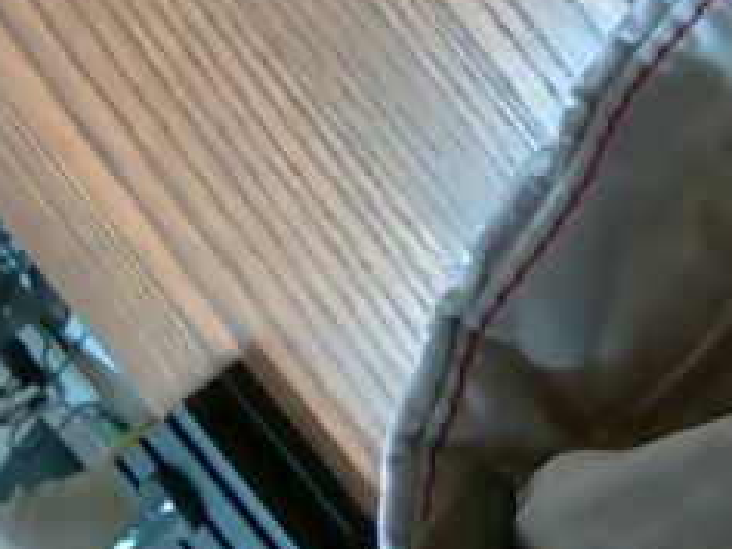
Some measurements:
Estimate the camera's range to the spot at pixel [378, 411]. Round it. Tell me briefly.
Roughly 23 cm.
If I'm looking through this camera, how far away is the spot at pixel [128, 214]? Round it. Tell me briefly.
26 cm from the camera.
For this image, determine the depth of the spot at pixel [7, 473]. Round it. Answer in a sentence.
Its depth is about 268 cm.
